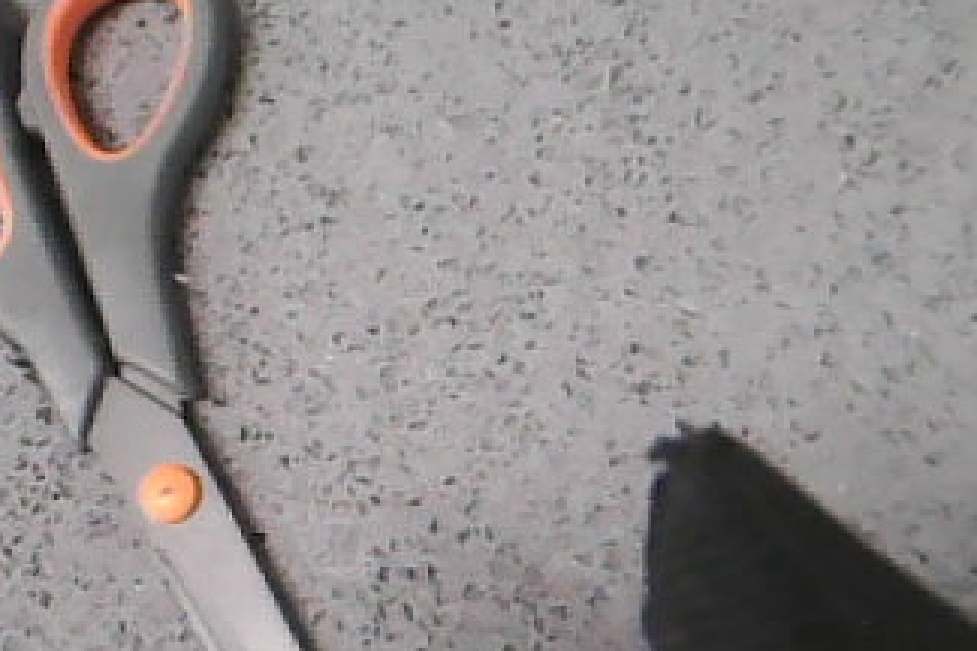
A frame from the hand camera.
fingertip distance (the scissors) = 16 centimeters
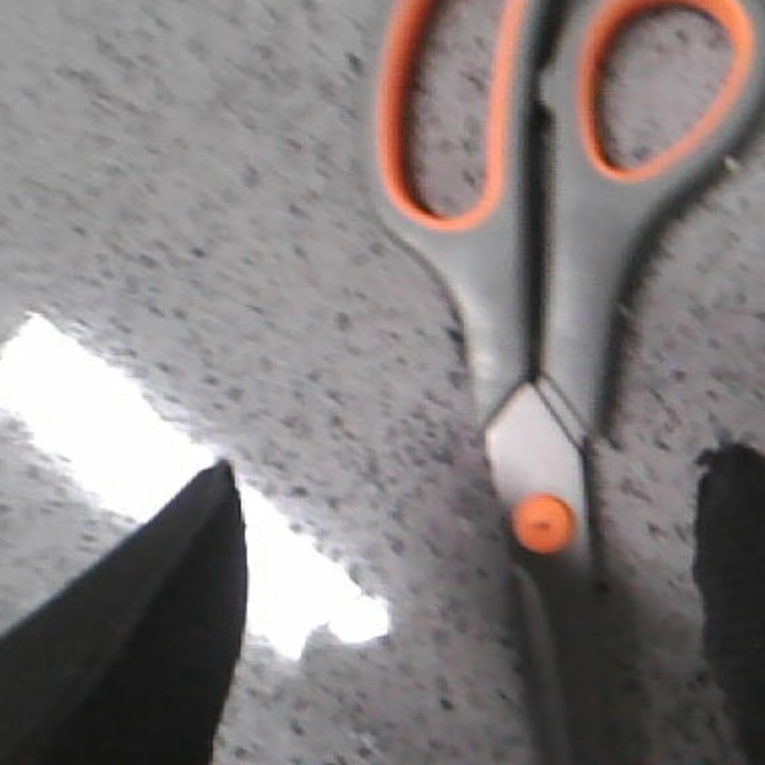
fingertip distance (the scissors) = 7 centimeters
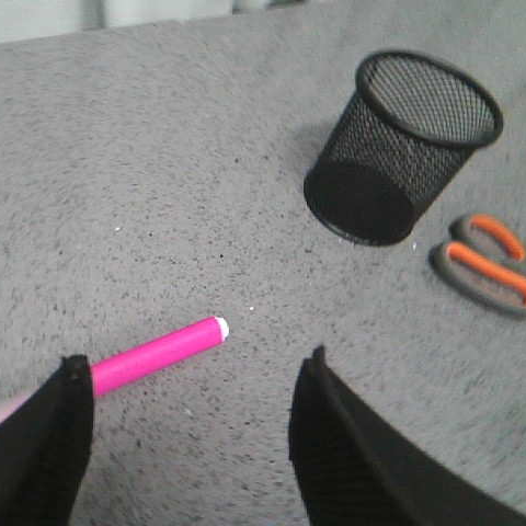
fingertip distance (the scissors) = 30 centimeters
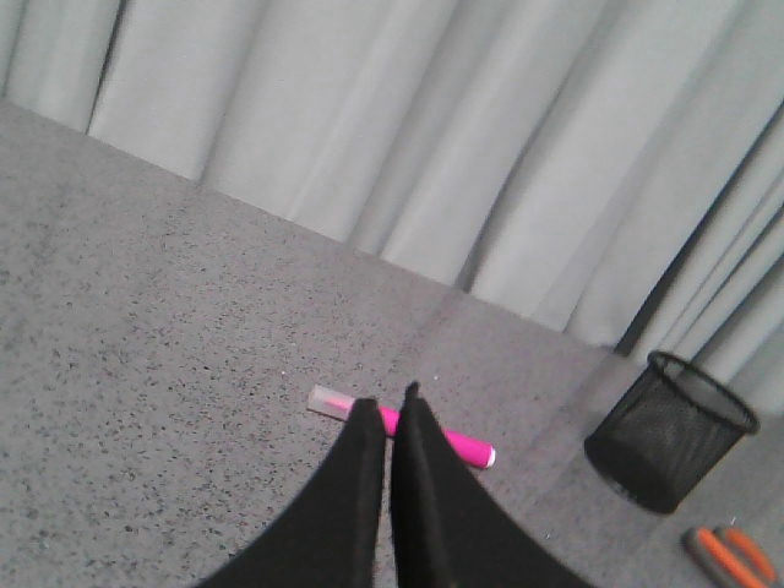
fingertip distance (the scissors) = 42 centimeters
